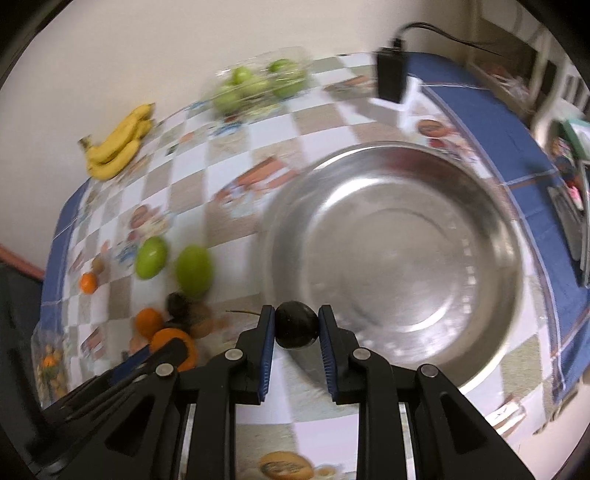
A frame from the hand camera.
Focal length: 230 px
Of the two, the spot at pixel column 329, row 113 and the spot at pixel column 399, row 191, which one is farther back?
spot at pixel column 329, row 113
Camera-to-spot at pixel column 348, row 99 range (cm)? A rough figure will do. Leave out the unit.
27
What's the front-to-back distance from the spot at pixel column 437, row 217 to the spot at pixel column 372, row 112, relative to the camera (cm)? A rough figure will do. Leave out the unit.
5
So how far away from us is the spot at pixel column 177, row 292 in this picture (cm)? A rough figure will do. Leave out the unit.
21
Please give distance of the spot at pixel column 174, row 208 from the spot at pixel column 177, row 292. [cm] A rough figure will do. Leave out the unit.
13
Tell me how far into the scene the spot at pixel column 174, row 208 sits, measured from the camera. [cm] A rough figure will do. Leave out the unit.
27
